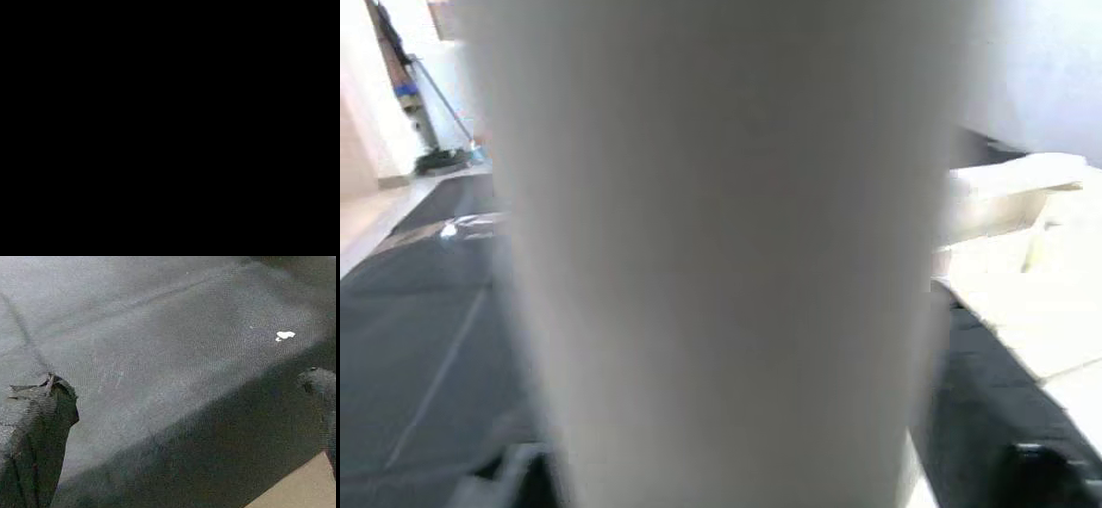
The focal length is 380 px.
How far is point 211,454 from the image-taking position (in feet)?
0.58

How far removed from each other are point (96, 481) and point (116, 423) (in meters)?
0.02

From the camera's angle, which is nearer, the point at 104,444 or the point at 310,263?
the point at 104,444

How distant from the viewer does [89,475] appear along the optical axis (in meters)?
0.14

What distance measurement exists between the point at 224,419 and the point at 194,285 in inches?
3.43

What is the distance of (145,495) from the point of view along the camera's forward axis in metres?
0.16

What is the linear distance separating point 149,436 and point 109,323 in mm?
71

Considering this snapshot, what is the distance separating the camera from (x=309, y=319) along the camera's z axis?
0.20 m

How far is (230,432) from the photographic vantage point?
176 mm

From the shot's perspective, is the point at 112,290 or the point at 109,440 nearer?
the point at 109,440

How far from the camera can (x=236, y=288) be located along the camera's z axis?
21.4cm

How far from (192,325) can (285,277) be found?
0.07 m

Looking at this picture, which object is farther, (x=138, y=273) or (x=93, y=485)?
(x=138, y=273)

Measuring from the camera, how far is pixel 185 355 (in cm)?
18.1

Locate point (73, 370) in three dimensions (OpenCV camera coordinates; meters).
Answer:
(-0.045, -0.005, 0.175)

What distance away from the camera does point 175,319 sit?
7.79 inches

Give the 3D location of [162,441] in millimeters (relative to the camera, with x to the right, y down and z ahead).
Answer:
(-2, 25, 157)

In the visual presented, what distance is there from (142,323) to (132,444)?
70mm

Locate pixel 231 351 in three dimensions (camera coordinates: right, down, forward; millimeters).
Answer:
(31, -15, 182)

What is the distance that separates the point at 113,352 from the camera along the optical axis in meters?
0.18

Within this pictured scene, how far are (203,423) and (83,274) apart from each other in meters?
0.12
